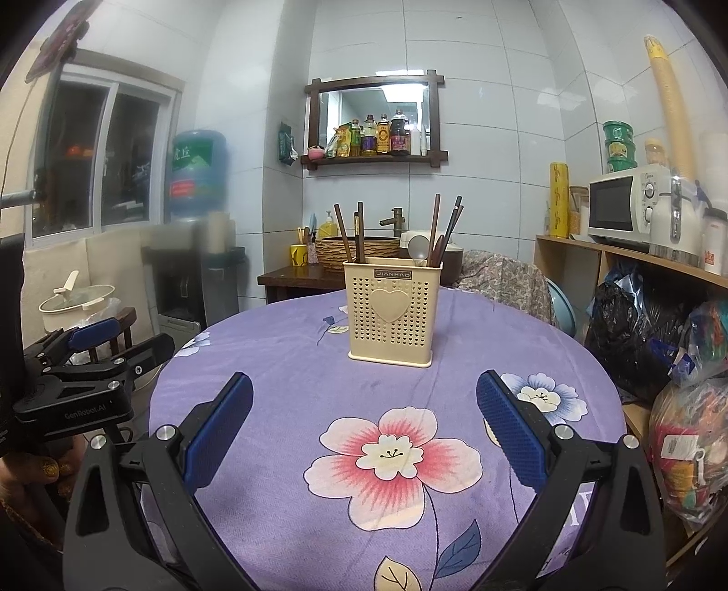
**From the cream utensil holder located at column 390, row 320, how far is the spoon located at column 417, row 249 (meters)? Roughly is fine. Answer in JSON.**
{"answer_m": 0.12}

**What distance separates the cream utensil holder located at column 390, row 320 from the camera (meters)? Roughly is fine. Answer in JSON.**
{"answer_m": 0.41}

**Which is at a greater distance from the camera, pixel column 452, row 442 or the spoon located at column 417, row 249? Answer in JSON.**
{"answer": "spoon located at column 417, row 249"}

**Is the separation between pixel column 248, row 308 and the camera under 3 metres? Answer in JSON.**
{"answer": true}

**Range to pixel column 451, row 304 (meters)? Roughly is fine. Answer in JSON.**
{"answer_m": 0.68}

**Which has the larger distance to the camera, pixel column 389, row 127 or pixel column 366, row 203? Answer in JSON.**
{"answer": "pixel column 366, row 203"}

